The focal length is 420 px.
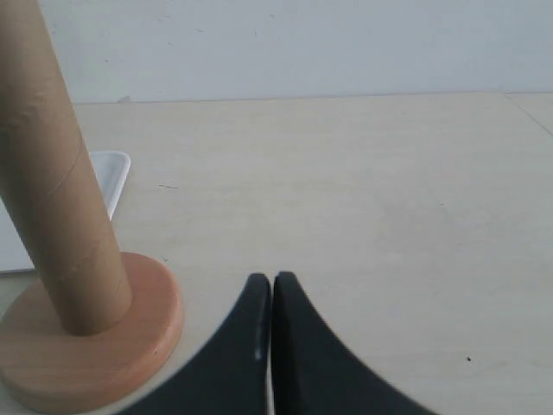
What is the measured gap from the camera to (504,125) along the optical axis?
56.3 centimetres

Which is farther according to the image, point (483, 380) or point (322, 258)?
point (322, 258)

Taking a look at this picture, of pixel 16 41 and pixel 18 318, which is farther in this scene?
pixel 18 318

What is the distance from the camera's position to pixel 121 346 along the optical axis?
0.28 meters

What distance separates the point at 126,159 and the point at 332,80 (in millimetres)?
326

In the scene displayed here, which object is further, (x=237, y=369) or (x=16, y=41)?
(x=16, y=41)

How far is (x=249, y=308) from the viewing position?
0.09 m

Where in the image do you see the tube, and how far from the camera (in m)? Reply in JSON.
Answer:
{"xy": [56, 173], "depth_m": 0.229}

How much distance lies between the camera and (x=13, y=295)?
0.35 meters

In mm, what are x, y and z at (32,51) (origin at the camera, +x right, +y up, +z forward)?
(-113, 64, 200)

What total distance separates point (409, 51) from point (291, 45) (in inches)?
6.73

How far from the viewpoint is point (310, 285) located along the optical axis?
34.8cm

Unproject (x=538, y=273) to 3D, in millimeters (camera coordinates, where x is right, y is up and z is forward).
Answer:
(214, -69, 350)

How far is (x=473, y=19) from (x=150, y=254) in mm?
531

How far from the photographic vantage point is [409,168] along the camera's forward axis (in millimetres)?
487

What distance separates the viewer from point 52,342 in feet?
0.94

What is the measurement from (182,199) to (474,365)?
0.30m

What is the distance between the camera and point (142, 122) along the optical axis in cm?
61.2
